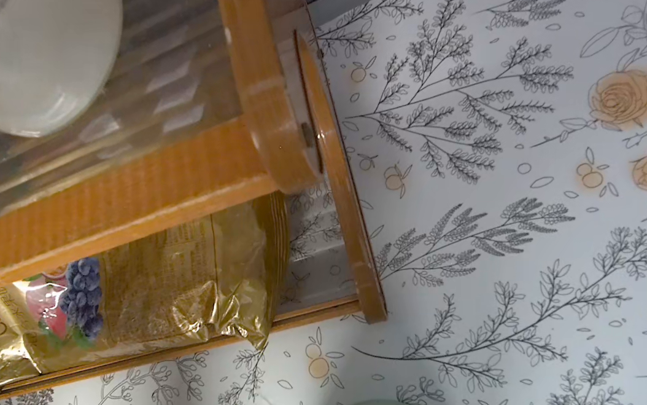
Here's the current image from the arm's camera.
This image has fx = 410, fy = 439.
(1) Depth check: is the spot at pixel (187,340) in front of the spot at pixel (407,109) from the camera's point of view?
Solution: yes
(2) Ranking the spot at pixel (145,220) and the spot at pixel (591,326) by distance from the camera, which comes out farther?
Solution: the spot at pixel (591,326)
(3) i need the depth for the spot at pixel (492,331)
Solution: 23.6 cm
(4) Would you say the spot at pixel (386,157) lies more than 20 cm from where the camera is?
Solution: yes
